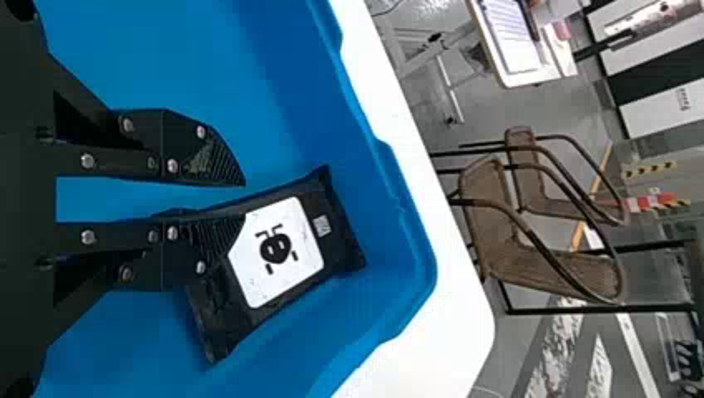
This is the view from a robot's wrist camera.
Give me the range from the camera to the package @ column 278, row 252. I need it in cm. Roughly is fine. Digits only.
24
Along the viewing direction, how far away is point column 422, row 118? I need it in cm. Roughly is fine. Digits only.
203
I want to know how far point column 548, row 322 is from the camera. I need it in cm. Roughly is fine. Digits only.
259
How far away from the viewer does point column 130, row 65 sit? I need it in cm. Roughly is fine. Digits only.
23
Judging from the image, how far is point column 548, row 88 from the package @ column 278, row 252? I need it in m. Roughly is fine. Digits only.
5.02
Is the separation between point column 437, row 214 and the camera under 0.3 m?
No.
